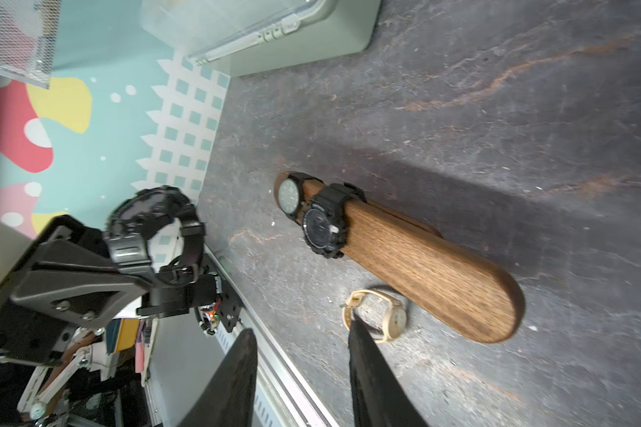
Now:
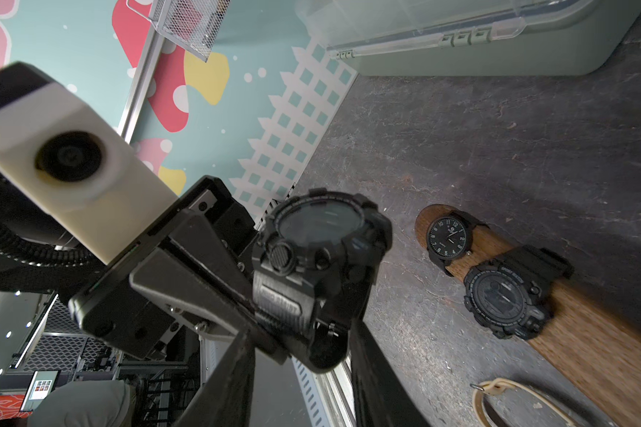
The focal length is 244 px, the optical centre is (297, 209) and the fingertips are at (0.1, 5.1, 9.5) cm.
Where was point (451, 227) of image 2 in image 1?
[290, 187]
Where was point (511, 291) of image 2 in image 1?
[323, 220]
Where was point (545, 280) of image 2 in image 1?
[336, 204]
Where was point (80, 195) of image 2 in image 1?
out of view
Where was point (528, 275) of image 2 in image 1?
[327, 204]
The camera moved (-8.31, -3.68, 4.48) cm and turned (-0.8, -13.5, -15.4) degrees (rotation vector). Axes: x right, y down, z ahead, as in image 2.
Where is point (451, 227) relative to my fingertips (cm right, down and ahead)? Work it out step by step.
Same point in image 1: (290, 187)
Lens distortion: small
With the camera's turn undone = (290, 187) rotated by (0.8, 13.5, 15.4) degrees = (354, 190)
Disparity in x = 354 − 451 = -97 px
Pixels from centre = 354 − 297 = 57 px
Depth = (focal length × move right − pixels from centre × move ahead) ÷ disparity = (244 × (-8.31) − 57 × 4.48) ÷ (-97) = (-2027.64 − 255.36) ÷ (-97) = -2283 ÷ (-97) = 23.5 cm
Right of the camera = (x − centre x) × depth ÷ focal length = (451 − 297) × 23.5 ÷ 244 = 14.8 cm
Down from the camera = (y − centre y) × depth ÷ focal length = (227 − 209) × 23.5 ÷ 244 = 1.7 cm
Offset = (right, down, depth) − fingertips = (14.8, 1.7, 23.5) − (0.1, 5.1, 9.5) = (14.7, -3.4, 14.0) cm
Between the fingers? no
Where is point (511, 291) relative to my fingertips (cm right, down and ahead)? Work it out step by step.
Same point in image 1: (323, 220)
Lens distortion: small
With the camera's turn undone = (323, 220) rotated by (0.8, 13.5, 15.4) degrees = (379, 232)
Disparity in x = 379 − 511 = -132 px
Pixels from centre = 379 − 297 = 82 px
Depth = (focal length × move right − pixels from centre × move ahead) ÷ disparity = (244 × (-8.31) − 82 × 4.48) ÷ (-132) = (-2027.64 − 367.36) ÷ (-132) = -2395 ÷ (-132) = 18.1 cm
Right of the camera ≈ 15.9 cm
Down from the camera ≈ 5.7 cm
Offset = (right, down, depth) − fingertips = (15.9, 5.7, 18.1) − (0.1, 5.1, 9.5) = (15.8, 0.6, 8.6) cm
Between the fingers? no
